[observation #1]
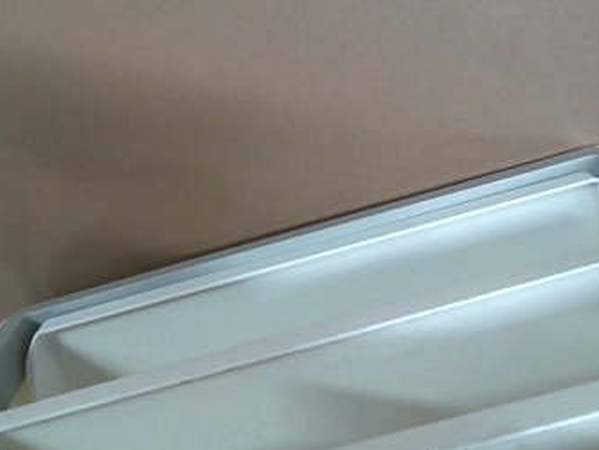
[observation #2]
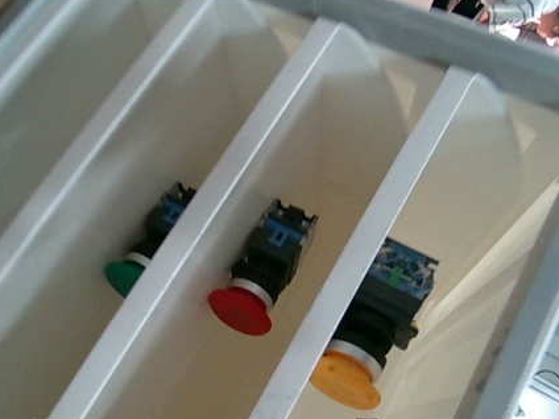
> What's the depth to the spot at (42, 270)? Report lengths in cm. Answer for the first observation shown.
~32.2 centimeters
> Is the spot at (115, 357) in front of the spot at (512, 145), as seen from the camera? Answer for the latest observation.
Yes
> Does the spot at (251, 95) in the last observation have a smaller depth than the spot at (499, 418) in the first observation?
No
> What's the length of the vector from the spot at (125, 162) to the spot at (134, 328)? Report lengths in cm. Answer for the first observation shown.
~7.3 centimeters
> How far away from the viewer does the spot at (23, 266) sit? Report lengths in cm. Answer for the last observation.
~22.1 centimeters
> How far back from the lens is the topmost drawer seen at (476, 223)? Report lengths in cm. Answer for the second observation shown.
~33.5 centimeters
